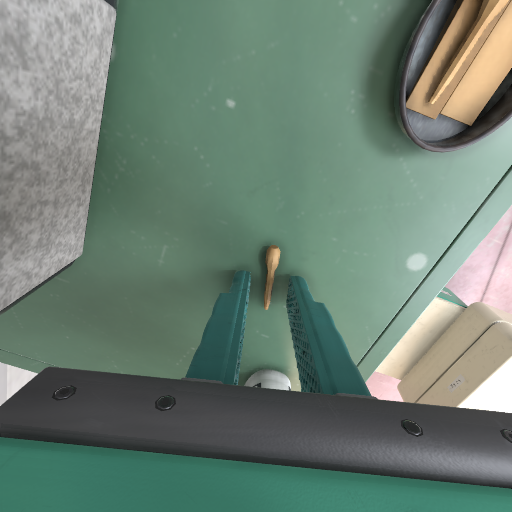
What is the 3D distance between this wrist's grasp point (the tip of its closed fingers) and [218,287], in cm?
4.0

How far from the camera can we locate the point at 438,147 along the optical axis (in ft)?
0.497

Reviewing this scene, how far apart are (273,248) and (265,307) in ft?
0.174

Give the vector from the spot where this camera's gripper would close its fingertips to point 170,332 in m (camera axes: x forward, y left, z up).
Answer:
(0.032, 0.082, -0.041)

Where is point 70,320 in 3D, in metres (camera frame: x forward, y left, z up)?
(0.238, 0.158, -0.055)

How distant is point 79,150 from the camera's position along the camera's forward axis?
0.135 metres

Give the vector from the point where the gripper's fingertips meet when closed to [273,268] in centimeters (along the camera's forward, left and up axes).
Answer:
(-0.8, -0.3, 1.5)

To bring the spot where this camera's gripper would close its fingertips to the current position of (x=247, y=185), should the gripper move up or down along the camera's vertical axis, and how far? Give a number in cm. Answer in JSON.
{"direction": "up", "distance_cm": 7.0}

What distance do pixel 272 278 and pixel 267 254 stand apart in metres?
0.020

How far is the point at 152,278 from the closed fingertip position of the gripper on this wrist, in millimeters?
90

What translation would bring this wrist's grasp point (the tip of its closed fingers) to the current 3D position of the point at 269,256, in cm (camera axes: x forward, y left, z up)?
(-1.3, 0.0, 2.4)

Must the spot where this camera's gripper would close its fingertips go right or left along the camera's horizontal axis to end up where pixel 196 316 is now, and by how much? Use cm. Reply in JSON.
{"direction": "left", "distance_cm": 5.8}

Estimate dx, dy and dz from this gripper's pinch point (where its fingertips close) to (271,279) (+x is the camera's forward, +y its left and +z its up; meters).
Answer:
(-0.002, -0.002, 0.007)

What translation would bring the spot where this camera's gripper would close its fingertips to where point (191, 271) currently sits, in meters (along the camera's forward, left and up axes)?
(0.005, 0.058, 0.012)

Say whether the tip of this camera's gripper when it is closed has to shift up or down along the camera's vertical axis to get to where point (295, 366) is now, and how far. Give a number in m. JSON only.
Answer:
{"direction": "down", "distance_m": 0.074}

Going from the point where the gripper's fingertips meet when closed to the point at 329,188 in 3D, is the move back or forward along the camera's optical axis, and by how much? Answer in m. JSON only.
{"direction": "back", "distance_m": 0.025}

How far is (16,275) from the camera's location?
12.4 centimetres

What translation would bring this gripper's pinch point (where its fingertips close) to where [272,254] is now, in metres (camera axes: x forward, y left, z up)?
(-0.015, -0.002, 0.025)

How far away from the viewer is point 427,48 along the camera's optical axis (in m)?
0.146
